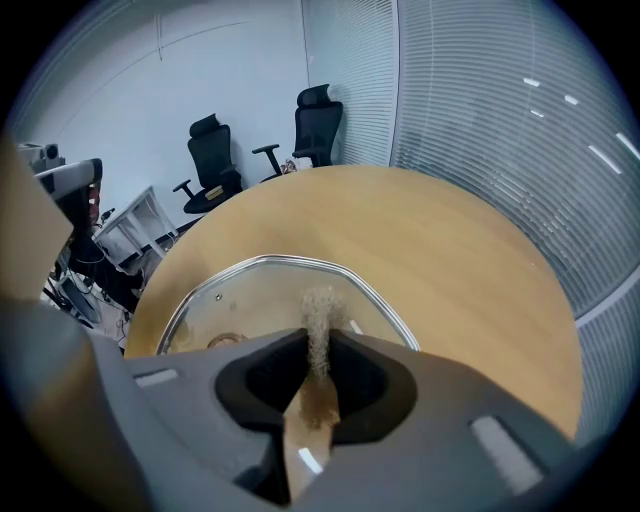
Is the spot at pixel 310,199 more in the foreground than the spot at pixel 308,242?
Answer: No.
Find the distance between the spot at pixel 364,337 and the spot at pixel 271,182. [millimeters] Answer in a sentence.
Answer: The actual distance between the spot at pixel 364,337 and the spot at pixel 271,182 is close to 491 mm.
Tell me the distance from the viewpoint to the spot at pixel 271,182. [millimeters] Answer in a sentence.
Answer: The depth at the spot at pixel 271,182 is 441 mm.
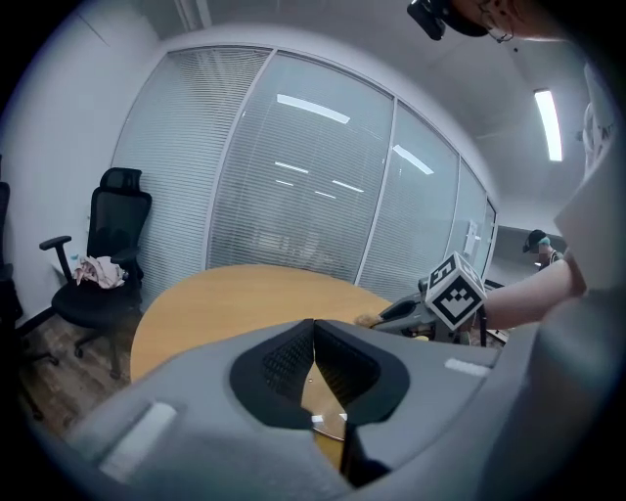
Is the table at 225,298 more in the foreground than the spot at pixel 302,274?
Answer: Yes.
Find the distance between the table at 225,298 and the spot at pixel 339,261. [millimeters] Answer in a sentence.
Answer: The actual distance between the table at 225,298 and the spot at pixel 339,261 is close to 807 mm.
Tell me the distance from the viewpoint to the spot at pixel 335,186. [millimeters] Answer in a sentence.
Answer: The depth at the spot at pixel 335,186 is 958 mm.
